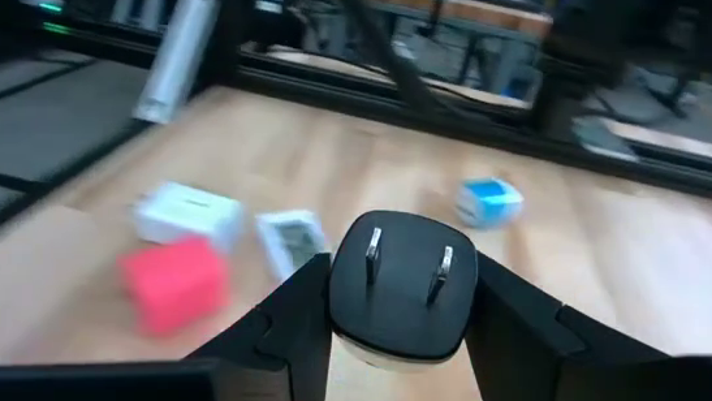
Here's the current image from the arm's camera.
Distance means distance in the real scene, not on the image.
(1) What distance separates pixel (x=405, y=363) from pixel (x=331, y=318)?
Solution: ~0.018 m
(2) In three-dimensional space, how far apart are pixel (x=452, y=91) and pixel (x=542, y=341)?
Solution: My estimate is 0.517 m.
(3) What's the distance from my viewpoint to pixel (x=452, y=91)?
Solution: Estimated at 0.545 m.
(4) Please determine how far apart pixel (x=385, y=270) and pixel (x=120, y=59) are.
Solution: ~0.509 m
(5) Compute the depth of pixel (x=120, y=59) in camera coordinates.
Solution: Somewhere near 0.481 m.
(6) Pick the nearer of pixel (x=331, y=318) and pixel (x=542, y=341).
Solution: Pixel (x=542, y=341) is in front.
